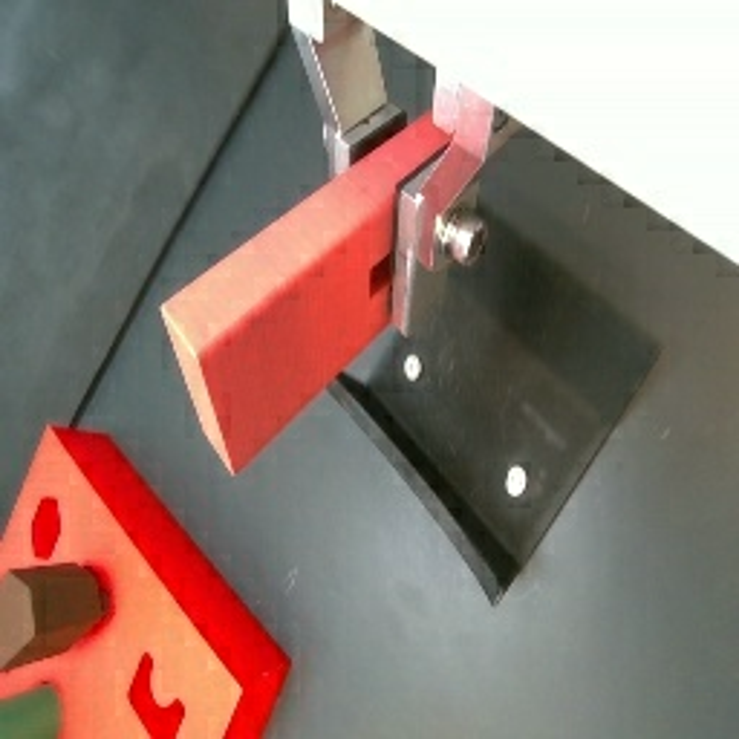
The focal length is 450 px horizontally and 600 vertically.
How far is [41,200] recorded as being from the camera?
353mm

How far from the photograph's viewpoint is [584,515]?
231 mm

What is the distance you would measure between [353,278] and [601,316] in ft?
0.524

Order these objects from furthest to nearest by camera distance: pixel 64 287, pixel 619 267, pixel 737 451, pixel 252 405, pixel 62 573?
pixel 64 287 → pixel 62 573 → pixel 619 267 → pixel 737 451 → pixel 252 405

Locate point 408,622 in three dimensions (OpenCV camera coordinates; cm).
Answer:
(2.7, 10.8, 26.0)

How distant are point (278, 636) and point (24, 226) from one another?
1.017 feet

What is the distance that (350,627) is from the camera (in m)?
0.274

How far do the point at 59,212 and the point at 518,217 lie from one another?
13.70 inches

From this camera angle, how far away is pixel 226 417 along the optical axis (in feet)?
0.370

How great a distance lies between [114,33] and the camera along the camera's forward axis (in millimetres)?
335

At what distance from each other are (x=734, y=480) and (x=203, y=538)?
31.8cm

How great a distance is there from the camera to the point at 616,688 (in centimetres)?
21.4

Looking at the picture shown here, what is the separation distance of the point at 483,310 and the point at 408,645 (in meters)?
0.151

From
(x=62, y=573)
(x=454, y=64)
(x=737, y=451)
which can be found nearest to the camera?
(x=454, y=64)

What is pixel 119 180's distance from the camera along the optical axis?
36.2 cm

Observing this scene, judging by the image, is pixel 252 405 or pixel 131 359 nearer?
pixel 252 405

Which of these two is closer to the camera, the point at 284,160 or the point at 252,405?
the point at 252,405

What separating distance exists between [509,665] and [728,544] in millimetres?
111

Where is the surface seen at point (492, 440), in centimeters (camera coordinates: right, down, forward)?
(7.2, 2.8, 24.8)

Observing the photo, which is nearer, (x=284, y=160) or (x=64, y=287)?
(x=284, y=160)

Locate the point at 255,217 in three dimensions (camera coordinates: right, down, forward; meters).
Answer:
(-0.083, -0.091, 0.354)

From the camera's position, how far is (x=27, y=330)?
1.230 ft

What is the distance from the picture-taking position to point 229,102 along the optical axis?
366mm
